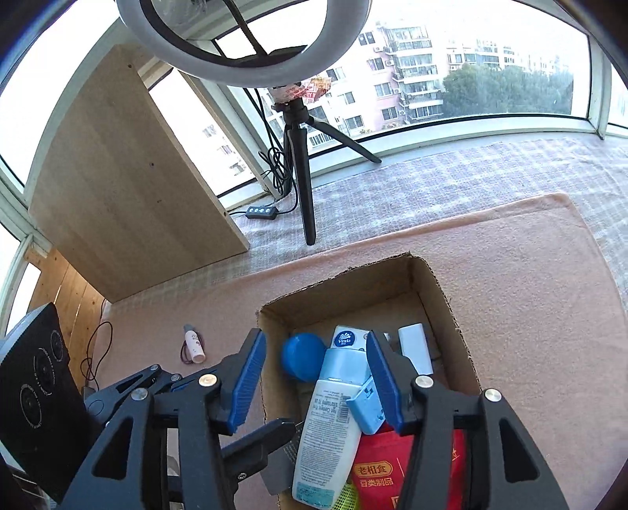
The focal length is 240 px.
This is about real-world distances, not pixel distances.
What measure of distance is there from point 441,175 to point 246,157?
12.21 inches

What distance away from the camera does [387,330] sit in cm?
23.5

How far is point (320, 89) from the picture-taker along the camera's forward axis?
237 millimetres

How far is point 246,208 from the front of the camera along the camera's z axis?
17.53 inches

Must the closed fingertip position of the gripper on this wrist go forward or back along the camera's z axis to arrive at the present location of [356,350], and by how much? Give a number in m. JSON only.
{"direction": "forward", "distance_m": 0.056}

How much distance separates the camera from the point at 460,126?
1.098 feet

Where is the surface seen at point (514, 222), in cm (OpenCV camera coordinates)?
(25.9, -6.5, 23.0)

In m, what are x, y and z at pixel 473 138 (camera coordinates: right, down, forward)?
(0.294, -0.249, 0.329)

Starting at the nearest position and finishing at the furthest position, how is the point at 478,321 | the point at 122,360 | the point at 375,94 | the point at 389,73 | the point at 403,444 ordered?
the point at 403,444
the point at 478,321
the point at 389,73
the point at 375,94
the point at 122,360

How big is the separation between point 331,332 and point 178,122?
44.3cm

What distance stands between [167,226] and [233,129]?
7.45 inches

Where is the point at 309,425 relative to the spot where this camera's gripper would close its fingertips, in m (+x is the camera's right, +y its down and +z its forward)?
(-0.006, 0.083, 0.031)

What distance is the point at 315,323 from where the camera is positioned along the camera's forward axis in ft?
0.886

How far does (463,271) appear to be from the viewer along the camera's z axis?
235 mm

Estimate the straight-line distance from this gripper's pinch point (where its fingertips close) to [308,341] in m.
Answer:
0.099

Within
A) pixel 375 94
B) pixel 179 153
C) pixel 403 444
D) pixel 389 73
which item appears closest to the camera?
pixel 403 444

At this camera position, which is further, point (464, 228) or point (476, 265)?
point (464, 228)

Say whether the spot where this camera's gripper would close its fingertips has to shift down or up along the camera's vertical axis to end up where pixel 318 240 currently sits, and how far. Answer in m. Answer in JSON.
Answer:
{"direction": "up", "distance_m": 0.081}

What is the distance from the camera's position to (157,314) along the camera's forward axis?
40.7 cm

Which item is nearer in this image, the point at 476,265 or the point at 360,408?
the point at 360,408

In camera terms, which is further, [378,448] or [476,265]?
[476,265]

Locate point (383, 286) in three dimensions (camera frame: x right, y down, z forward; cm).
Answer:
(6.8, 1.4, 23.5)

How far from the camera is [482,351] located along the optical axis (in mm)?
187

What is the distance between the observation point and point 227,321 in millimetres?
326

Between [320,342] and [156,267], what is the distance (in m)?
0.386

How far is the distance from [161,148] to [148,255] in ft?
0.759

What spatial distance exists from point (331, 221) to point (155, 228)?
29.8cm
